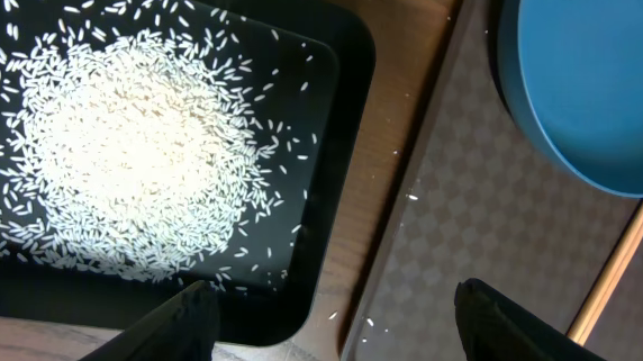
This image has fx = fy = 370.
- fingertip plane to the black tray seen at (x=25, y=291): 7.4cm
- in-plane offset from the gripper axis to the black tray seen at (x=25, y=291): left 16.5cm; down 7.1cm
